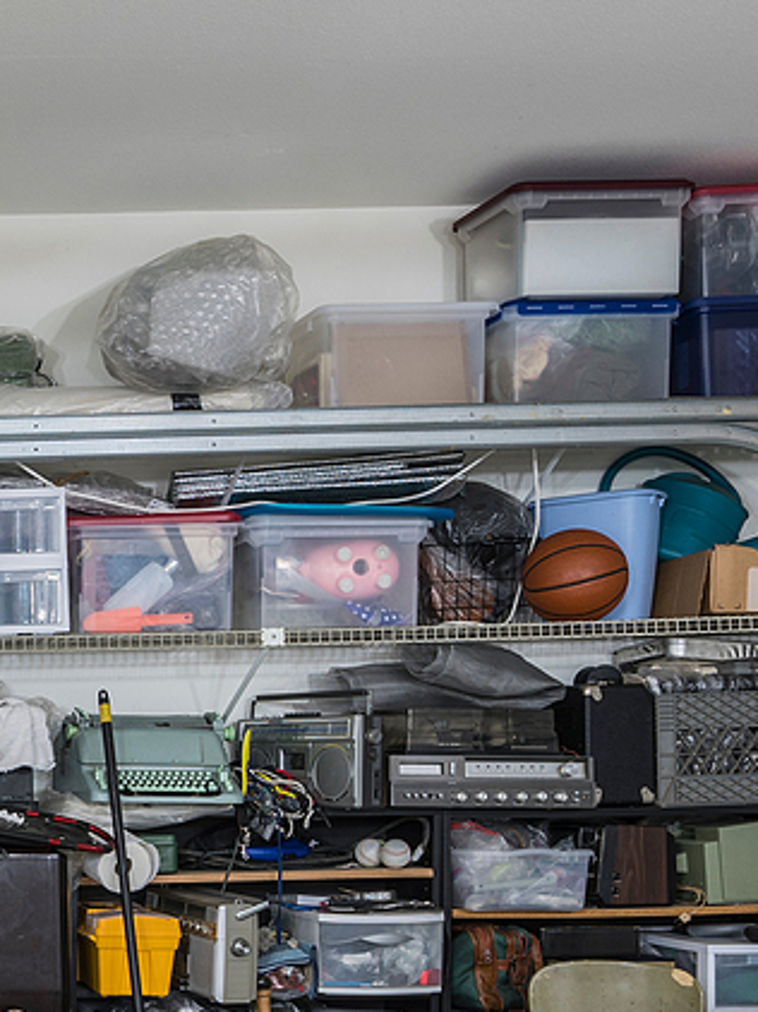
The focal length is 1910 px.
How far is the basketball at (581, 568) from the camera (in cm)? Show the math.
Edge pixels: (522, 576), (628, 576)
Actual size ≈ 30.1 cm
Size in the image = 628 - 522 = 106 px
Depth = focal length * actual size / size in the image = 1910 * 30.1 / 106 = 542.4 cm
